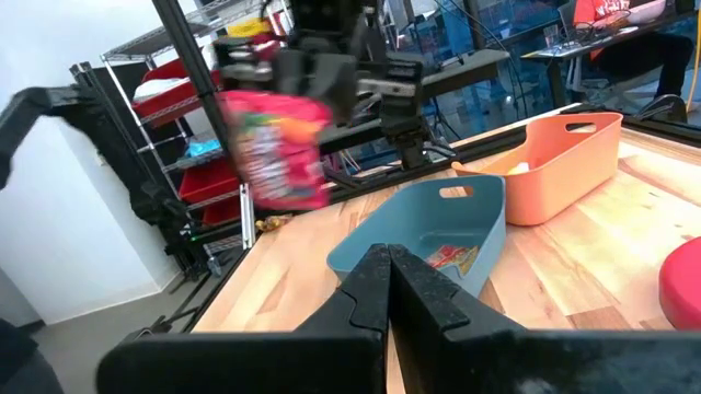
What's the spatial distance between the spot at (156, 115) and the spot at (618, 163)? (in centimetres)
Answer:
255.2 cm
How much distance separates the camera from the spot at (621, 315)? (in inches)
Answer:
11.1 in
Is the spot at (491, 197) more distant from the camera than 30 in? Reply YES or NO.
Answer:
NO
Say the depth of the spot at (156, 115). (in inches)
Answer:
92.5 in
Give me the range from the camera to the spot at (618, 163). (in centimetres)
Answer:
50.6 cm
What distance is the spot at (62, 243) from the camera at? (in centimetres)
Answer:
263.6 cm
